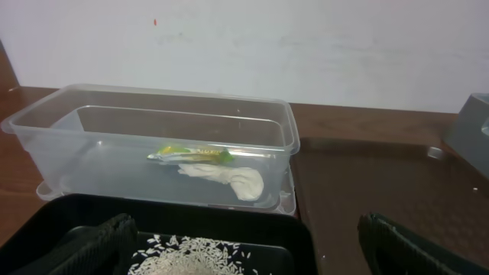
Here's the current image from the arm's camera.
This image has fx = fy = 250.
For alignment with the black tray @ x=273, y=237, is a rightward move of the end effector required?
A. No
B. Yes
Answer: B.
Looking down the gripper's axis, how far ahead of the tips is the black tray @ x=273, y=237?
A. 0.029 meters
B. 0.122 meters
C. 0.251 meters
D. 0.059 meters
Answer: B.
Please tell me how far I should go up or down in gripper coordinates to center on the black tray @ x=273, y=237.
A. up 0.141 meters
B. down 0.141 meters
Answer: B.
